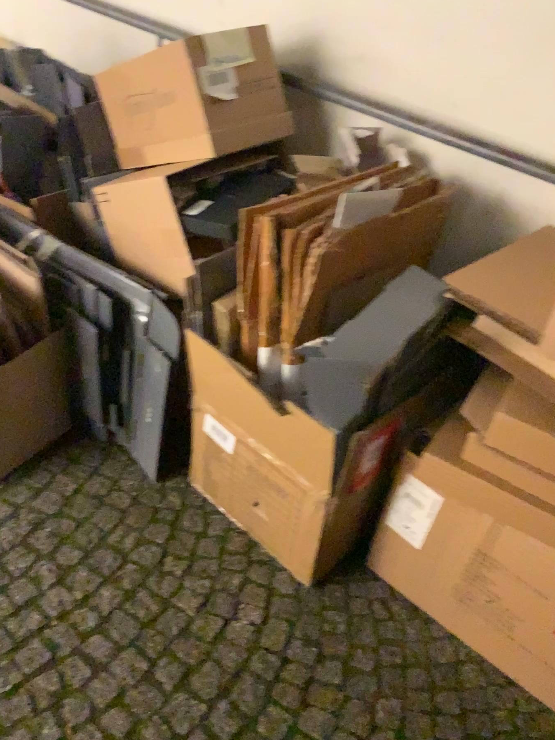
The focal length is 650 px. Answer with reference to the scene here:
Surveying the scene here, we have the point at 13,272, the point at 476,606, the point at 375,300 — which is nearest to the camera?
the point at 375,300

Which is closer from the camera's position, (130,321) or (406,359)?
(406,359)

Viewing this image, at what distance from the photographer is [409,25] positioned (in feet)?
4.71

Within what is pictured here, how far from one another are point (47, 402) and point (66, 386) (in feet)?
0.31

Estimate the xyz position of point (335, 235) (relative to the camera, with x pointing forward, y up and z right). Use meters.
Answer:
(1.17, 0.24, 0.10)

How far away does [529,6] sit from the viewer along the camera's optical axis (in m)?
1.27

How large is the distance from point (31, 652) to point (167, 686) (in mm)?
279

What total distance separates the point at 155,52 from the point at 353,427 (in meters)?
1.00

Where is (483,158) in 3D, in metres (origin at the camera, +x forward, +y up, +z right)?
(1.44, 0.47, 0.46)

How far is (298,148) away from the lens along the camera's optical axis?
1771 millimetres

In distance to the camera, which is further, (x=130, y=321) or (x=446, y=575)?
(x=130, y=321)

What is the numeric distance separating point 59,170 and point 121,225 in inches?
11.8

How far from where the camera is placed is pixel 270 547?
1531 millimetres

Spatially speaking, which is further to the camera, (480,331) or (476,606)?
(476,606)

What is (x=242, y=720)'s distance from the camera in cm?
125

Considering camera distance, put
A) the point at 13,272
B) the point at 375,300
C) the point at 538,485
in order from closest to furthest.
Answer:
the point at 538,485 < the point at 375,300 < the point at 13,272

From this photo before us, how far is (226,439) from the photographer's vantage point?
1452 millimetres

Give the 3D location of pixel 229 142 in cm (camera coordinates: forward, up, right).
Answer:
(144, 51, -11)

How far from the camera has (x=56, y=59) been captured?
2.27m

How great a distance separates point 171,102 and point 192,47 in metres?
0.28

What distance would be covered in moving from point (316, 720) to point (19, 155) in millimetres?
1488

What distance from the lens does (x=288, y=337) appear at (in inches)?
49.0

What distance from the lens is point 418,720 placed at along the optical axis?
1299 millimetres
